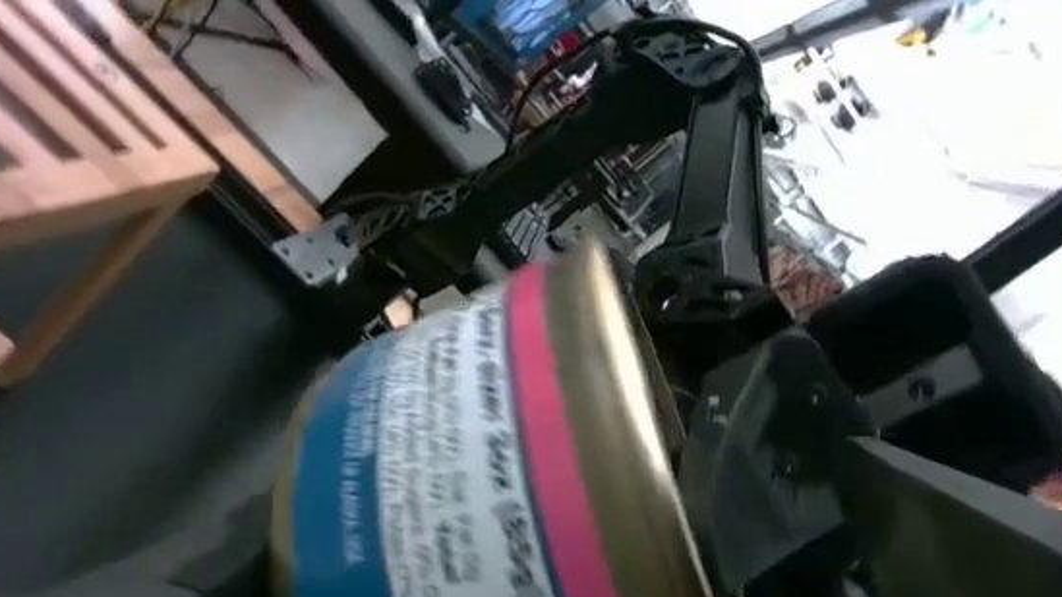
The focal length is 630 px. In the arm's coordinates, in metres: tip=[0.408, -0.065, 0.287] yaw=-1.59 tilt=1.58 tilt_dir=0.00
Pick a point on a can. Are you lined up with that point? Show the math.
Can: pixel (467, 522)
Going straight down, the gripper lands: below the image
Gap right in the image ≈ -0.025 m
Gap up in the image ≈ -0.040 m, after correcting for the viewing angle (in raw pixels, the point is above the landing spot)
Image right, in the arm's axes = (cos(yaw), sin(yaw)) = (cos(-1.59), sin(-1.59)) = (-0.019, -1.000)
Image up, in the arm's axes = (-sin(yaw), cos(yaw)) = (1.000, -0.019)
Move = gap right × image right + gap up × image up = -0.025 × (-0.019, -1.000) + (-0.040) × (1.000, -0.019) = (-0.040, 0.026) m
Goal = tip + move = (0.408, -0.065) + (-0.040, 0.026) = (0.368, -0.039) m
Length of the move = √((-0.040)² + 0.026²) = 0.048 m
Lined up (within 0.02 m)? 0.048 ≥ 0.02, so no
